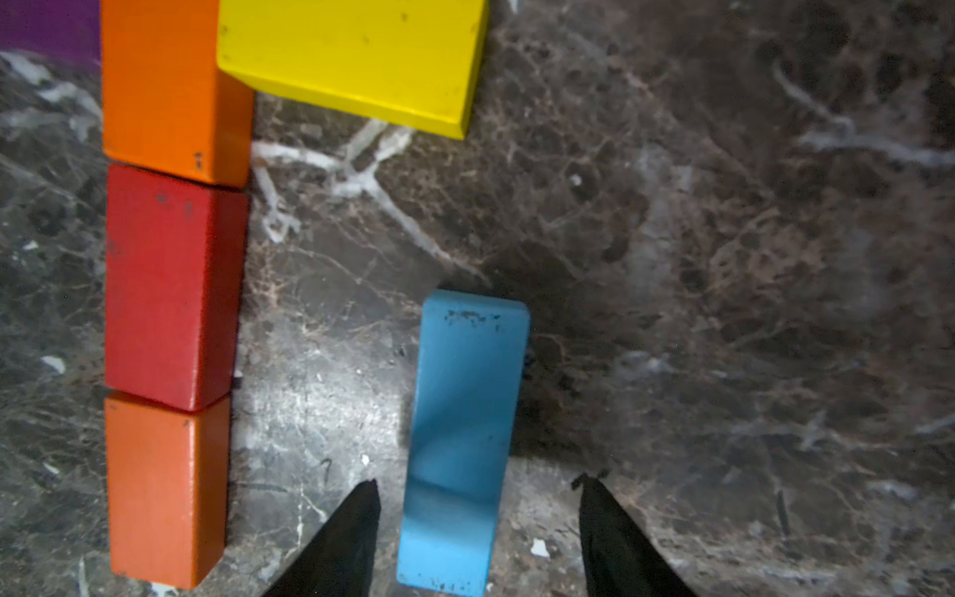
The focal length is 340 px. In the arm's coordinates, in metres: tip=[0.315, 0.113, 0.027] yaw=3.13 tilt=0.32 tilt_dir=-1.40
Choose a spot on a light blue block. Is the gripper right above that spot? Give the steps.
Light blue block: pixel (465, 414)
Spot straight below the gripper: (475, 492)
Error right in the picture ~ -0.003 m
Error up in the picture ~ 0.022 m
Picture right, in the arm's axes = (cos(yaw), sin(yaw)) = (cos(3.13), sin(3.13)) = (-1.000, 0.012)
Picture up, in the arm's axes = (-sin(yaw), cos(yaw)) = (-0.012, -1.000)
Move = error right * picture right + error up * picture up = -0.003 * (-1.000, 0.012) + 0.022 * (-0.012, -1.000) = (0.003, -0.022) m
Goal = tip + move = (0.315, 0.113) + (0.003, -0.022) = (0.318, 0.091) m
Distance to move = sqrt(0.003**2 + (-0.022)**2) = 0.022 m
Lined up (within 0.02 m)? 0.022 >= 0.02, so no
